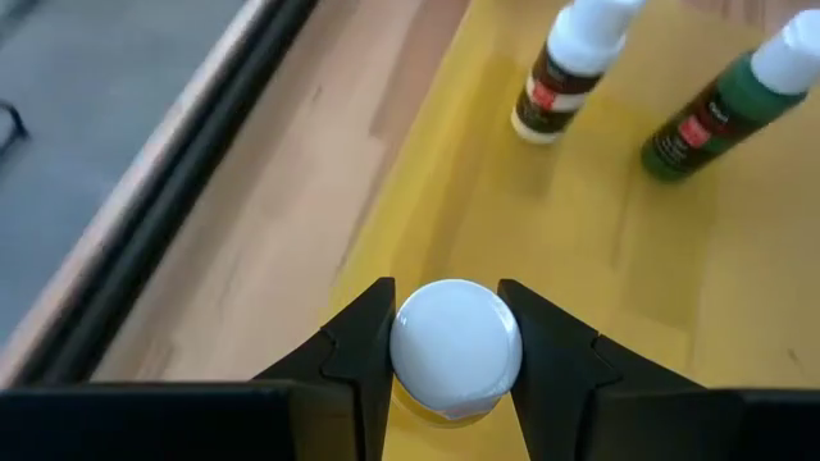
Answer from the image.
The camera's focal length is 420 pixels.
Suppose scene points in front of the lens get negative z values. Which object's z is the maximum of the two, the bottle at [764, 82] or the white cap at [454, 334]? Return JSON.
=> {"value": "the white cap"}
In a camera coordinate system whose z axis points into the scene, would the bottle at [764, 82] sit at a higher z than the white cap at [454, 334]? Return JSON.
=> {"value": "yes"}
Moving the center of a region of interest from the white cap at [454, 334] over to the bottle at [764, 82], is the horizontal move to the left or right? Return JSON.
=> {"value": "right"}
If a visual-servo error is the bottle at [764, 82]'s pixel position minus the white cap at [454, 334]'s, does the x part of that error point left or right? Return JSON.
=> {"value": "right"}
